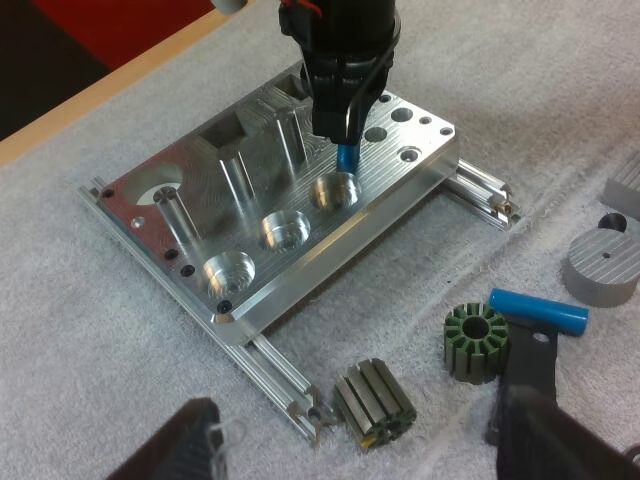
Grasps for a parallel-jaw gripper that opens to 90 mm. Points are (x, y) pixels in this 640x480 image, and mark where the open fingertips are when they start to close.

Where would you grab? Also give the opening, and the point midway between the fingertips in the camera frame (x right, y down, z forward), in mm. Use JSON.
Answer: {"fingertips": [[269, 149], [315, 137]], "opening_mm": 38, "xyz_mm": [-32, -85, 481]}

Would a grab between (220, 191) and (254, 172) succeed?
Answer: Yes

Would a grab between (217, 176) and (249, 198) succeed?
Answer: Yes

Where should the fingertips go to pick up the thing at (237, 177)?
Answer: [[214, 191], [262, 174]]

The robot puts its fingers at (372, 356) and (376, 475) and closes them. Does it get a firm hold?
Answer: Yes

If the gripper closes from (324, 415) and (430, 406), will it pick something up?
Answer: Yes

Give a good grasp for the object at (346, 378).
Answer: [[332, 433], [413, 387]]

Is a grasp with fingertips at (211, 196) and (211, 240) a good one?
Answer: No

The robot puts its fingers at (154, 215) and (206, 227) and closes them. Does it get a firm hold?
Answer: Yes

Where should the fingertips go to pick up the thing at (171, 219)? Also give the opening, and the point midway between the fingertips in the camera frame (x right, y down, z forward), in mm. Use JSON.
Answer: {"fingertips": [[155, 235], [204, 211]], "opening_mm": 39, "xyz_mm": [-111, -20, 444]}

